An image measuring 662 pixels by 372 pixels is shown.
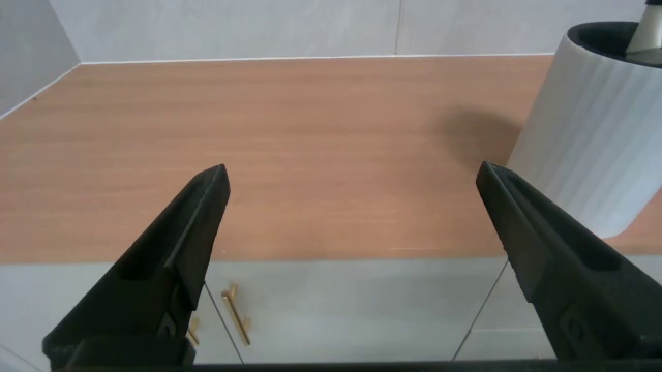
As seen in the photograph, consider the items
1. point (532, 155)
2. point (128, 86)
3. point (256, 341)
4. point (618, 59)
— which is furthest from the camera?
point (128, 86)

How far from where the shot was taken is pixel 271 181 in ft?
1.46

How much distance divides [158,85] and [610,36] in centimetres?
72.4

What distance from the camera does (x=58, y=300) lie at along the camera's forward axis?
0.40 m

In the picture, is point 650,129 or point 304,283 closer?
point 650,129

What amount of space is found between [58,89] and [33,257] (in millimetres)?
483

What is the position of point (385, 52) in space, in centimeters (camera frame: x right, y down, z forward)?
(12.7, -31.9, 79.3)

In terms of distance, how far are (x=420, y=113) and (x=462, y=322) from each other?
35.1 centimetres

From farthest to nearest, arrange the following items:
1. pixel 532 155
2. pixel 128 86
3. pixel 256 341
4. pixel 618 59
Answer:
pixel 128 86 > pixel 256 341 > pixel 532 155 > pixel 618 59

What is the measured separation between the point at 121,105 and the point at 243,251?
17.64 inches

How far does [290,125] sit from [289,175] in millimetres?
130

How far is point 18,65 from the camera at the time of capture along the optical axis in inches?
24.47

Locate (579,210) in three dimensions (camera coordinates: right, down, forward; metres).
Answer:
(0.267, 0.025, 0.357)

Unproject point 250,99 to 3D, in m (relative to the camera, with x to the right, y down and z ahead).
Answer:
(-0.150, -0.163, 0.626)

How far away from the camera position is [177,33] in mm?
740

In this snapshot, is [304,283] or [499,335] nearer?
[304,283]

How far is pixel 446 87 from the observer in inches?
26.49

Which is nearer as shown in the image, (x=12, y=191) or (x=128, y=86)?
(x=12, y=191)

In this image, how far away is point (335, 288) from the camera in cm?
40.7

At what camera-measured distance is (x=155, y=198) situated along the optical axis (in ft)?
1.37

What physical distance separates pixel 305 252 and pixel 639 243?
0.37 metres

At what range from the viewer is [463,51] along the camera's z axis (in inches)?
31.35

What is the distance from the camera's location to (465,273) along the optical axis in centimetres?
40.5
